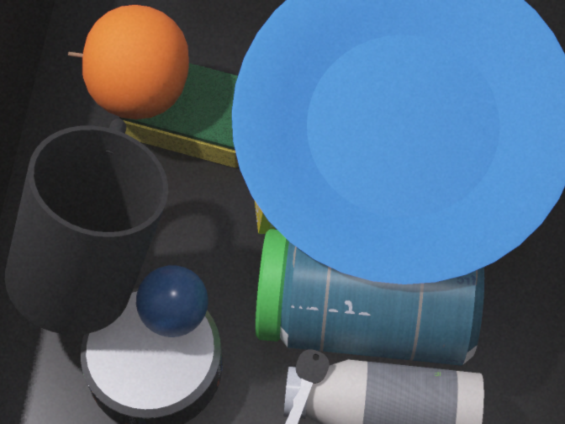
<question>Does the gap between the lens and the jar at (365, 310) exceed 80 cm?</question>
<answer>no</answer>
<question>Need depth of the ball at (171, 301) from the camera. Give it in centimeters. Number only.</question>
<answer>66.4</answer>
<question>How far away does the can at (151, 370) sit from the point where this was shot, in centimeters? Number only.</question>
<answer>68.8</answer>
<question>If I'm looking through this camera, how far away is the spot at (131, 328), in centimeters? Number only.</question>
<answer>70.0</answer>
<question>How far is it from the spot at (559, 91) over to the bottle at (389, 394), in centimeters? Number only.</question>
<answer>20.8</answer>
